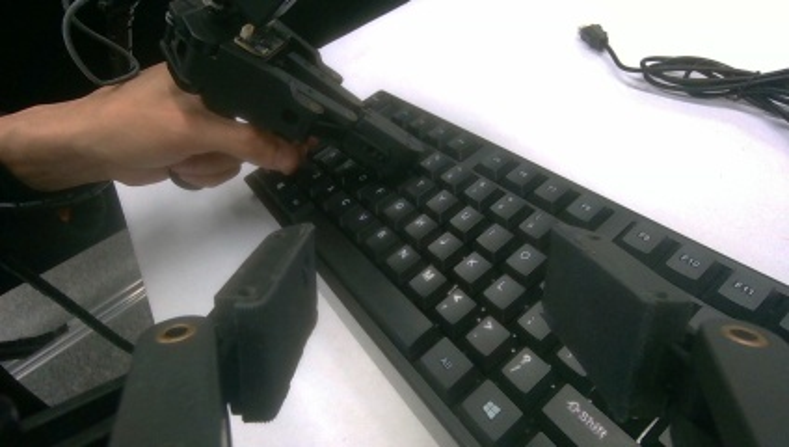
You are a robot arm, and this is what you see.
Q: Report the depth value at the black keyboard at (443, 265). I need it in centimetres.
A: 19.1
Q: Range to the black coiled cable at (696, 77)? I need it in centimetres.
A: 26.8
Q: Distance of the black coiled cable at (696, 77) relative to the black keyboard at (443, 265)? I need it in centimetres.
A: 22.8
